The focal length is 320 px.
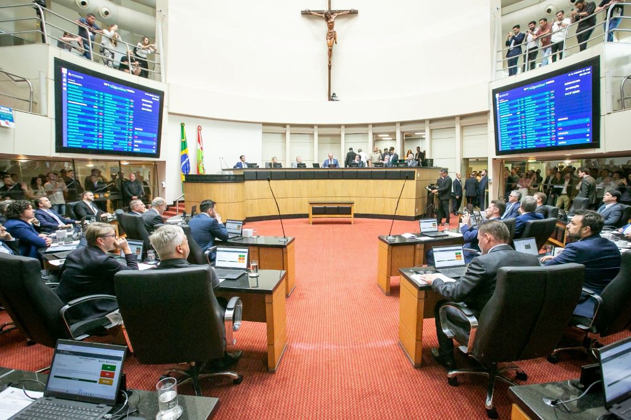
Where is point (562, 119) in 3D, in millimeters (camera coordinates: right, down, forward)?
(5143, -1877, 6629)

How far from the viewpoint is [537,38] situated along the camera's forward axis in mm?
7266

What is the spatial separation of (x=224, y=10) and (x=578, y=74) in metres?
10.2

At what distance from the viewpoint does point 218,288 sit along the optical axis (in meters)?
2.40

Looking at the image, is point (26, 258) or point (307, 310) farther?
point (307, 310)

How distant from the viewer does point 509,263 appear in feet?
6.61

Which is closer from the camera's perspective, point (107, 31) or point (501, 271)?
point (501, 271)

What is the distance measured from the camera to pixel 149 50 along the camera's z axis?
905 centimetres

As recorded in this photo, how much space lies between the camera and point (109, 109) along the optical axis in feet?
24.0

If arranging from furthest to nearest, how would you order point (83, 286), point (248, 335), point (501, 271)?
point (248, 335) → point (83, 286) → point (501, 271)

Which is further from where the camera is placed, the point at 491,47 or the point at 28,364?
the point at 491,47

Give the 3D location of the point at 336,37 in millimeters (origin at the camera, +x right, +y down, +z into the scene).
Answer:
(780, -6535, 12055)

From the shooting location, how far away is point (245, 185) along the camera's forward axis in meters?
9.81

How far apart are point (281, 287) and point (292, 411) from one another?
94 cm

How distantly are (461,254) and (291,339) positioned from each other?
178cm

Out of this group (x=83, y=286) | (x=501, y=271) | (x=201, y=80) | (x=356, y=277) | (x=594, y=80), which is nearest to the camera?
(x=501, y=271)

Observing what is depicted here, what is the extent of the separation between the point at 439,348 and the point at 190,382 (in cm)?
195

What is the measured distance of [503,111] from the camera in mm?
8070

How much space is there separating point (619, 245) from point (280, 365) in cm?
385

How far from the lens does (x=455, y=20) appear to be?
10.3 meters

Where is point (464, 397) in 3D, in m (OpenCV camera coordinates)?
(1.03, 1.30, 2.20)

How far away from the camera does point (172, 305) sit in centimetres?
172

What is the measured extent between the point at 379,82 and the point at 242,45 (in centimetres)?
516
